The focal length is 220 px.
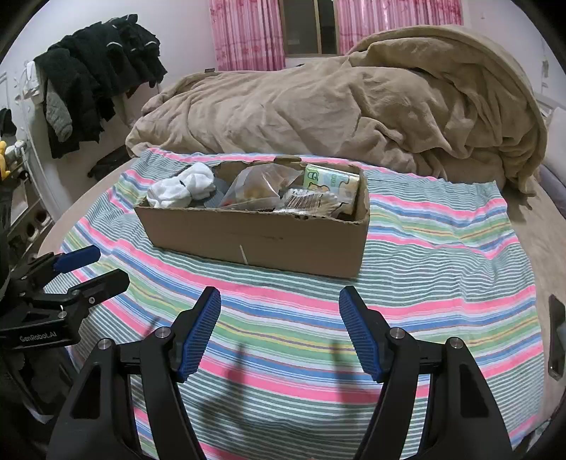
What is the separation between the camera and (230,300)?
7.73 inches

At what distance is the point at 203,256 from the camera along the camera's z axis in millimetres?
235

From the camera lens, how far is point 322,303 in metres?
0.187

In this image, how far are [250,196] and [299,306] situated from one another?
0.114 meters

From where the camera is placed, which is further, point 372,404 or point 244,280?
point 244,280

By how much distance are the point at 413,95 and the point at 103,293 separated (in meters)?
0.485

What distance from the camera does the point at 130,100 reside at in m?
1.203

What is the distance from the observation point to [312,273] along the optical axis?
203 mm

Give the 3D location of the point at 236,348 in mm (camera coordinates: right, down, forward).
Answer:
(-36, 97, 161)

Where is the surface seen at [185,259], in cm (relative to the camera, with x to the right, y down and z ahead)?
(-11.0, 3.2, 23.6)

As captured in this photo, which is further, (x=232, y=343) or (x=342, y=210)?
(x=342, y=210)

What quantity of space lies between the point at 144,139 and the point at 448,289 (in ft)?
2.924

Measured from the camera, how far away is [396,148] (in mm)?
340

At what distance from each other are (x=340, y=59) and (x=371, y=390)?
710 mm

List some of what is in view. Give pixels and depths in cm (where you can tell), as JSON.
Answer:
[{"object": "green carton", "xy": [333, 184], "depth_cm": 23.6}, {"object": "cardboard box", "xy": [255, 241], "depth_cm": 19.2}, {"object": "clear bag", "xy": [258, 184]}]

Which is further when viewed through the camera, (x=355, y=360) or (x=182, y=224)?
(x=182, y=224)

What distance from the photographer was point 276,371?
14.6 cm

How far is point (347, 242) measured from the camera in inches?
6.59
